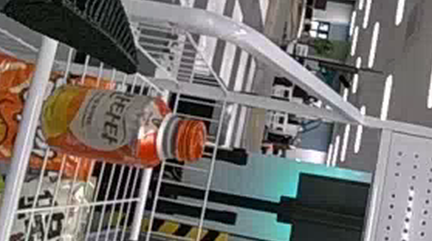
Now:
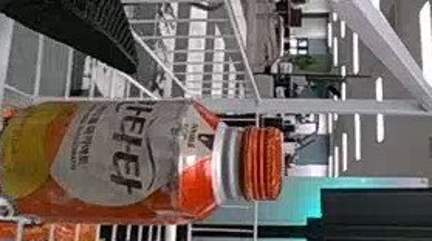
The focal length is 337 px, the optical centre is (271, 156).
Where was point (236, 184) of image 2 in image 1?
[170, 150]
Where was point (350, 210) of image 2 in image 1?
[322, 196]
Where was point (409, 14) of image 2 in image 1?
[429, 17]
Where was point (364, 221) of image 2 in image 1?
[332, 208]
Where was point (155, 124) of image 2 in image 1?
[129, 109]
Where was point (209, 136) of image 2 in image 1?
[159, 120]
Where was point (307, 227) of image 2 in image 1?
[280, 205]
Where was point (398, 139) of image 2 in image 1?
hidden
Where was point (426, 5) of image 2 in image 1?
out of view
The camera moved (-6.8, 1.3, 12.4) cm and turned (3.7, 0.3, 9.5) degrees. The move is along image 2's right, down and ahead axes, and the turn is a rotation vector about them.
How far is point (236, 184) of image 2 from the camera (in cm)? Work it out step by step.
Same point in image 1: (170, 150)
Lens distortion: small
Without the rotation = (170, 150) rotated by (-3.7, -0.3, -9.5) degrees = (170, 189)
Shift in x = 170 − 236 = -66 px
Pixels from centre = 170 − 271 = -101 px
Depth = (focal length × move right − pixels from centre × move ahead) / shift = (337 × (-6.8) − (-101) × 12.4) / (-66) = (-2291.6 − (-1252.4)) / (-66) = -1039.2 / (-66) = 15.7 cm
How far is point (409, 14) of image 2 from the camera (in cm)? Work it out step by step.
Same point in image 1: (429, 17)
Lens distortion: small
Without the rotation = (429, 17) rotated by (-3.7, -0.3, -9.5) degrees = (400, 19)
Shift in x = 400 − 409 = -9 px, too small to triangulate
Estimated depth ≈ 487.1 cm
